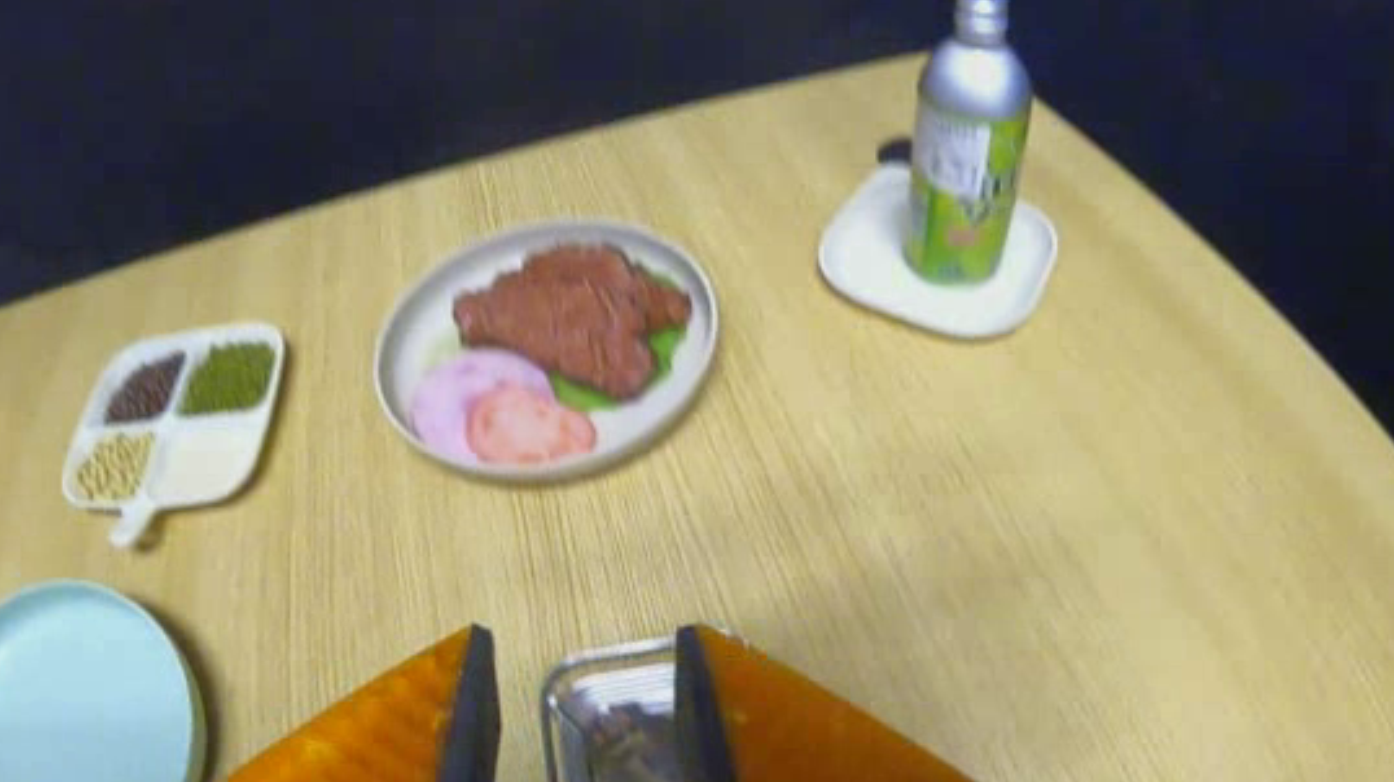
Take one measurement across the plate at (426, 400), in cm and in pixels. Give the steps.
Real size: about 20.5 cm
Opposite edges: (377, 353), (713, 353)
Size in the image = 713 - 377 = 336 px
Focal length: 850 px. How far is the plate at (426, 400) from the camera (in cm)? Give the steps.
Distance from the camera = focal length * real size / size in the image = 850 * 20.5 / 336 = 51.9 cm
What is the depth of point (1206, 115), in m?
0.694
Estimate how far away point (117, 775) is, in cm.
31.9
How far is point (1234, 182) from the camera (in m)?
0.699
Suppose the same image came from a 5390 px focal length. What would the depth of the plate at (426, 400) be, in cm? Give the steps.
Distance from the camera = focal length * real size / size in the image = 5390 * 20.5 / 336 = 328.9 cm
